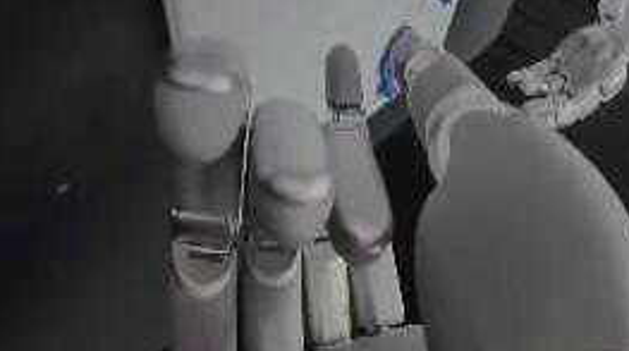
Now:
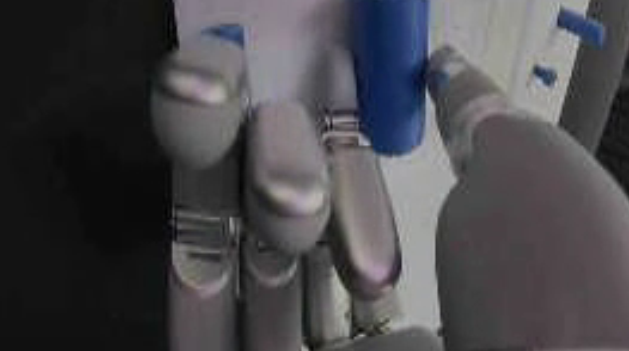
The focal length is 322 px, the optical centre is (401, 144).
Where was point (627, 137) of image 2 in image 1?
[546, 5]
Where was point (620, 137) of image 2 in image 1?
[539, 3]
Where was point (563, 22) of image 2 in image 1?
out of view
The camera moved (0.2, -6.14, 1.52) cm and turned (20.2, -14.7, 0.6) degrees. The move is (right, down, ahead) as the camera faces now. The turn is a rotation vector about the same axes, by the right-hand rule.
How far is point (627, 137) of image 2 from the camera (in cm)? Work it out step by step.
Match in image 1: (546, 5)
Lens distortion: too large to triangulate
Depth ≈ 188.4 cm
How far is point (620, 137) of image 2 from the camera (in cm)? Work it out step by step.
Match in image 1: (539, 3)
Lens distortion: too large to triangulate
Depth ≈ 187.6 cm
